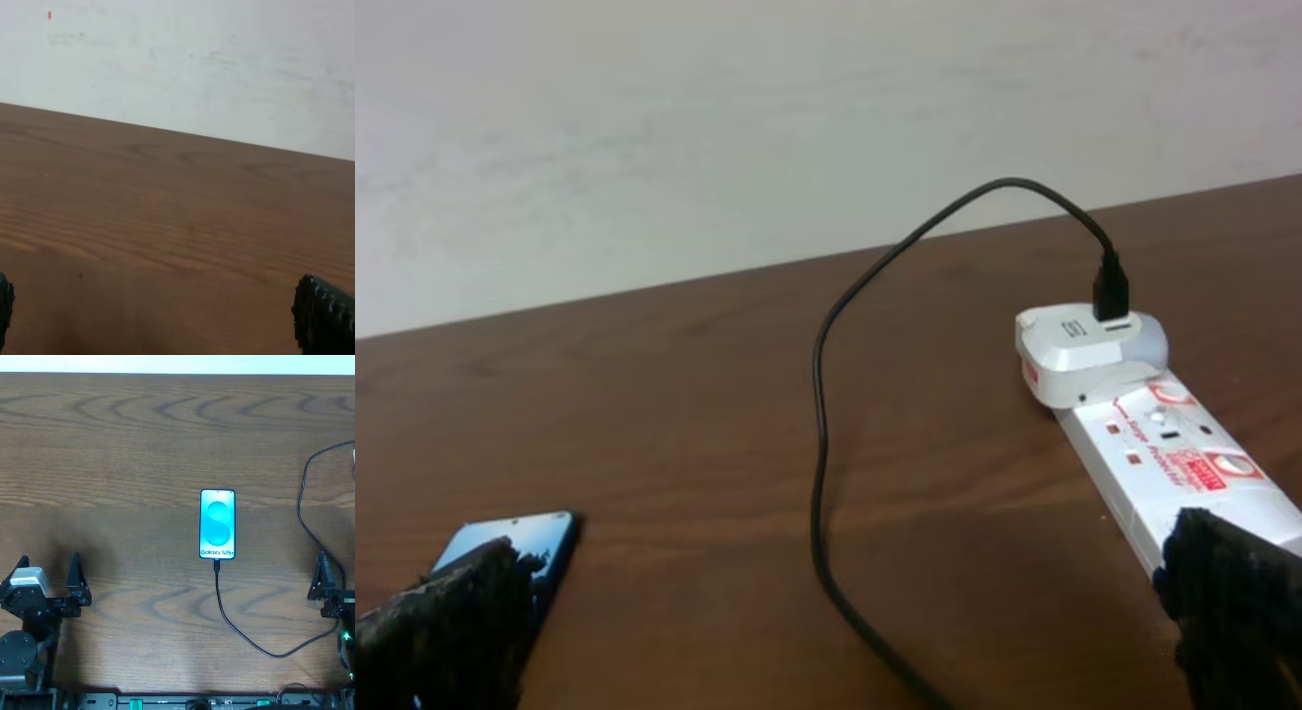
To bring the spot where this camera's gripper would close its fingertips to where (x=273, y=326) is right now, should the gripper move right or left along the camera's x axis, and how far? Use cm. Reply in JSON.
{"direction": "right", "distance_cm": 9.2}

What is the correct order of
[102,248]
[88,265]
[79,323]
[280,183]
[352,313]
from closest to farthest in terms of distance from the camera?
[352,313]
[79,323]
[88,265]
[102,248]
[280,183]

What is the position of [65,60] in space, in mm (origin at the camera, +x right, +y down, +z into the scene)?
(-192, -200, 536)

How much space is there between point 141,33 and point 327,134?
0.395 metres

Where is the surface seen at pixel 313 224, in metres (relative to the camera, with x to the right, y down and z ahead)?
(0.182, 0.063, 0.440)

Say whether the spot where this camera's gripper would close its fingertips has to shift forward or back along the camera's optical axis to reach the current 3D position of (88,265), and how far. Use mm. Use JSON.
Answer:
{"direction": "forward", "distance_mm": 204}

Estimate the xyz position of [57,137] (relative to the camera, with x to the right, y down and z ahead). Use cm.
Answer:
(-19.2, -6.4, 50.0)

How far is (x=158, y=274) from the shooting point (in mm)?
308

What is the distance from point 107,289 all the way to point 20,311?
7.2cm

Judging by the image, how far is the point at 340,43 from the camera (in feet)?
1.791

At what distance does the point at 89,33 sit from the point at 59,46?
0.183 feet

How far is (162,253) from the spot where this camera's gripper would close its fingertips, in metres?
0.244

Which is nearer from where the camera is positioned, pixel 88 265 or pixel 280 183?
pixel 88 265

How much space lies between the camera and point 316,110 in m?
0.605

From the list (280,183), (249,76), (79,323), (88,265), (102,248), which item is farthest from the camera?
(249,76)

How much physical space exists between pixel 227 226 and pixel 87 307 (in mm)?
198

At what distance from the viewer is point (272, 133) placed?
0.626 m

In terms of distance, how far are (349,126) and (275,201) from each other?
0.276 meters

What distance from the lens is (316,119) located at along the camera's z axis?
24.23 inches

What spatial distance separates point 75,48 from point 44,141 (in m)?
0.171

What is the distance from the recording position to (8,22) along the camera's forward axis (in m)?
0.501

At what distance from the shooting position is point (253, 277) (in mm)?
332

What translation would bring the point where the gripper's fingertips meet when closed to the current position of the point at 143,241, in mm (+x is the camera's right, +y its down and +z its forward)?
(-30, 35, 249)

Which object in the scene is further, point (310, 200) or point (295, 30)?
point (295, 30)

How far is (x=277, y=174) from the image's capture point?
0.545 m

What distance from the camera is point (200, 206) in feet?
1.382

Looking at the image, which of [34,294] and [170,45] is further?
[170,45]
